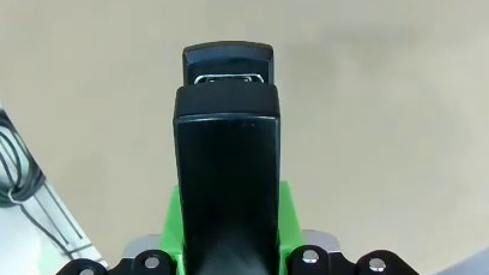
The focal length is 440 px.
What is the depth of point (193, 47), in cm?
14.5
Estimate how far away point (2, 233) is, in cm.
56.5
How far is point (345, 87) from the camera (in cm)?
38.7
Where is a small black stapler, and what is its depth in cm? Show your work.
Location: (225, 189)
Edge pixels: (180, 197), (280, 196)
Size in the image = sqrt((280 - 180)**2 + (197 - 196)**2) = 100 px
True size ~ 2.5 cm
Distance from the camera = focal length * true size / size in the image = 440 * 2.5 / 100 = 11.0 cm
